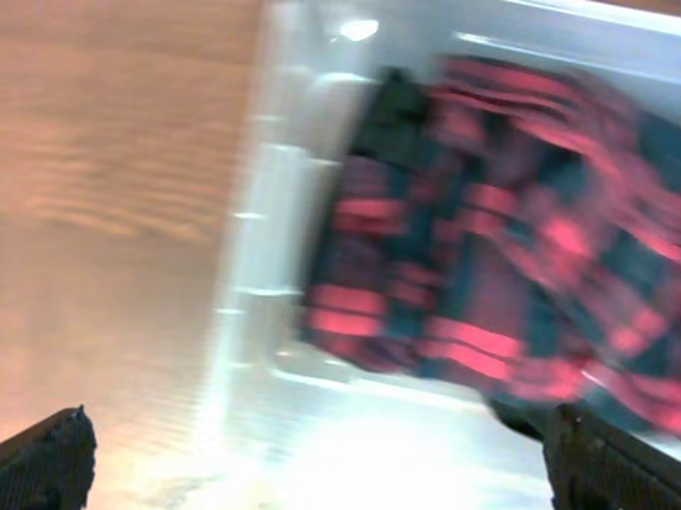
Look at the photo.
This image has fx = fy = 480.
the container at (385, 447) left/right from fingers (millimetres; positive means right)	63
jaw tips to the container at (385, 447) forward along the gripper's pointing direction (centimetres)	21
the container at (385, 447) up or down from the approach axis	down
